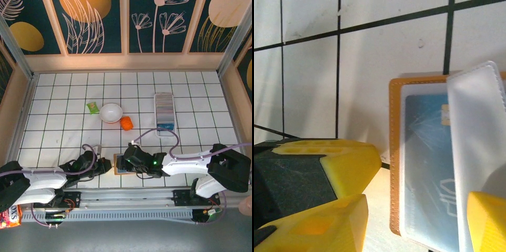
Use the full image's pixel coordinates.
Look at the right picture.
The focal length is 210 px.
- finger alignment to the blue credit card at pixel [425, 158]: right by 0.5 centimeters and up by 0.5 centimeters
- axial distance tip to the blue credit card at pixel [425, 158]: 2.9 centimeters
